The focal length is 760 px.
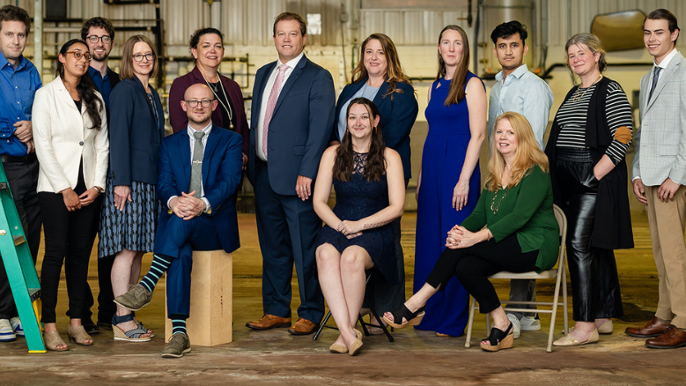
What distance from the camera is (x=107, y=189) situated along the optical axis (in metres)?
3.78

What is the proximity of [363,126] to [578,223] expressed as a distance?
3.86 feet

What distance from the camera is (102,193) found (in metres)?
3.78

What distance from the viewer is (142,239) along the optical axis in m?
3.80

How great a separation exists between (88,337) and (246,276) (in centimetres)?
277

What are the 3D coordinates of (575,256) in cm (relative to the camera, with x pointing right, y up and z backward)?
(115, -31, -381)

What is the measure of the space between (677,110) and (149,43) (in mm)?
2654

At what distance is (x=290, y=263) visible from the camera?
422 centimetres

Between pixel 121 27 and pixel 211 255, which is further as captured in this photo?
pixel 121 27

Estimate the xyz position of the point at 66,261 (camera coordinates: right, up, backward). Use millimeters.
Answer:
(-1373, -339, -3787)

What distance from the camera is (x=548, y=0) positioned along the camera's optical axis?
1239 centimetres

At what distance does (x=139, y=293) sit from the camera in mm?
3567

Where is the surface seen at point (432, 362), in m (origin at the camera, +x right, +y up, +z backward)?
(0.39, -0.74, -3.35)

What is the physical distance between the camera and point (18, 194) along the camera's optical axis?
3747 millimetres

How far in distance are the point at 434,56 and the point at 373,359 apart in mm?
9523

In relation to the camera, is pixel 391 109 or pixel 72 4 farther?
pixel 72 4

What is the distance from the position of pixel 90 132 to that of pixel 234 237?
872 millimetres

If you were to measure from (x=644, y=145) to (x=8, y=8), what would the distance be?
3220 millimetres

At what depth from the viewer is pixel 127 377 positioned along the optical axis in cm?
306

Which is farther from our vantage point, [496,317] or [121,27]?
[121,27]

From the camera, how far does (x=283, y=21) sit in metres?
4.08
